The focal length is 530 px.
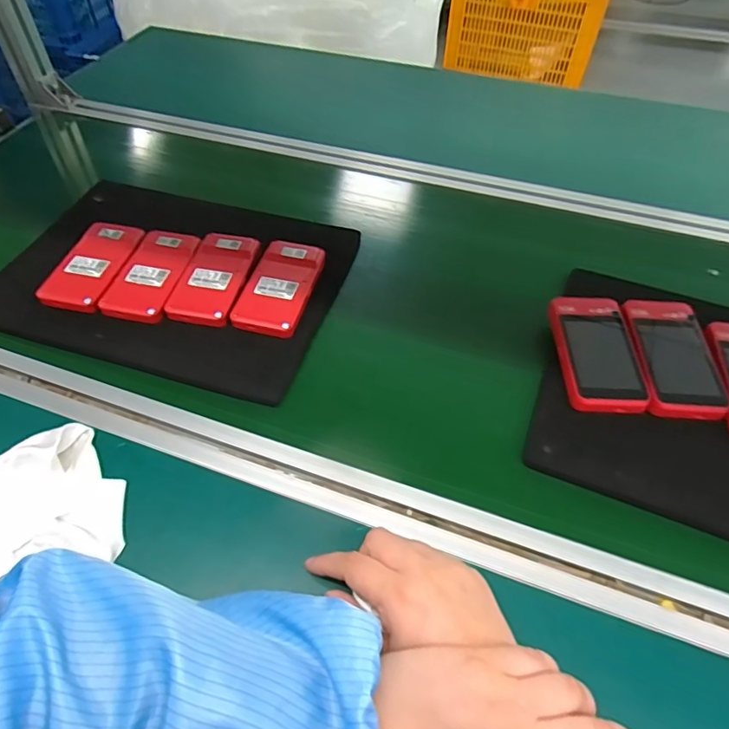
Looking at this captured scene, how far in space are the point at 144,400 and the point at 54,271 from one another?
182 mm

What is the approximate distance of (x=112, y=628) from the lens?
275 millimetres

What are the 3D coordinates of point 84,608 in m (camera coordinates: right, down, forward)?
(-0.151, 0.131, 0.279)

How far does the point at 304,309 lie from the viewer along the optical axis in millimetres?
520

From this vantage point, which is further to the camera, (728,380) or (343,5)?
(343,5)

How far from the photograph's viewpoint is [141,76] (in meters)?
0.929

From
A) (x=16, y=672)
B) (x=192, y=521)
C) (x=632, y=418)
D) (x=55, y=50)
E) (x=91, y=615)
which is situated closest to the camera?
(x=16, y=672)

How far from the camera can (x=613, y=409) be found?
445 millimetres

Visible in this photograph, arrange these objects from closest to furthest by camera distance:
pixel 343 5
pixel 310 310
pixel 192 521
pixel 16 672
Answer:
pixel 16 672, pixel 192 521, pixel 310 310, pixel 343 5

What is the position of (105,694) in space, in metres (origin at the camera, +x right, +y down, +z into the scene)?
(-0.128, 0.163, 0.257)

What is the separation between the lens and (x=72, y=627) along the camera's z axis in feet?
0.886

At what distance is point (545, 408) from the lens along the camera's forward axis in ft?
1.486

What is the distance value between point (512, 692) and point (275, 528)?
0.698 feet

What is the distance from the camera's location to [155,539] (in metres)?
0.390

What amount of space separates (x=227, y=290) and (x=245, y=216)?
0.122 m

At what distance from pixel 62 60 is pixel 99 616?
2447 millimetres

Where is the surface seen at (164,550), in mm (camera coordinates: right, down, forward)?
(-151, 140, 393)

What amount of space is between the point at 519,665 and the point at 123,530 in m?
0.278

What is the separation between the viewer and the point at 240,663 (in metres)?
0.264

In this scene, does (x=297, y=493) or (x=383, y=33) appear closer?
(x=297, y=493)

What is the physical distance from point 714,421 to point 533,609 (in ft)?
0.766

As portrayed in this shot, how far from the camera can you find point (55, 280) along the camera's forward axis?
52.0cm

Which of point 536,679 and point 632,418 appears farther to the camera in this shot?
point 632,418
